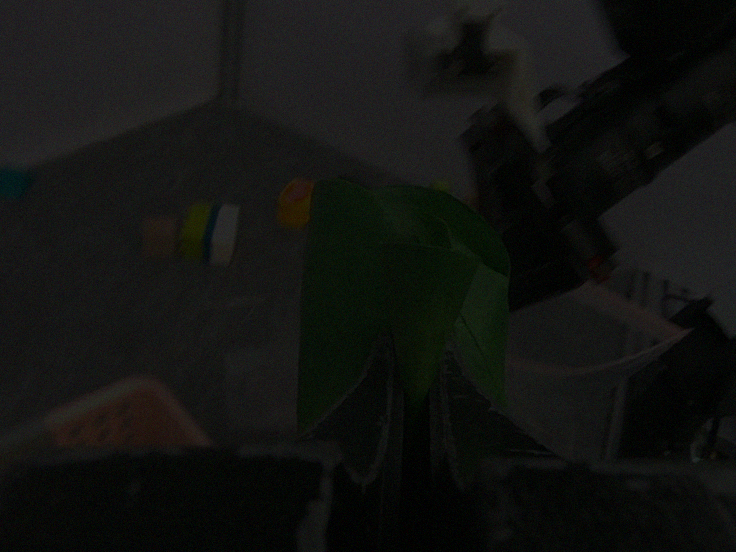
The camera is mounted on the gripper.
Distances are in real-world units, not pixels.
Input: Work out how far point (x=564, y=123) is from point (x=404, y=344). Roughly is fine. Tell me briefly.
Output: Roughly 210 millimetres in a straight line.
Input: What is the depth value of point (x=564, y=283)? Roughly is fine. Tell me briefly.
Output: I'd estimate 309 millimetres.
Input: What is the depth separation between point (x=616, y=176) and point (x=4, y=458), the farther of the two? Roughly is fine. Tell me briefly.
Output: My estimate is 77 millimetres.
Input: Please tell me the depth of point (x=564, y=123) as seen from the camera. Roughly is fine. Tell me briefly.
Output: 274 millimetres.
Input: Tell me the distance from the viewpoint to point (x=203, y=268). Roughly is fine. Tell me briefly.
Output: 604 millimetres.
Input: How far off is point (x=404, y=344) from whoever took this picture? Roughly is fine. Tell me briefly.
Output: That's 110 millimetres.
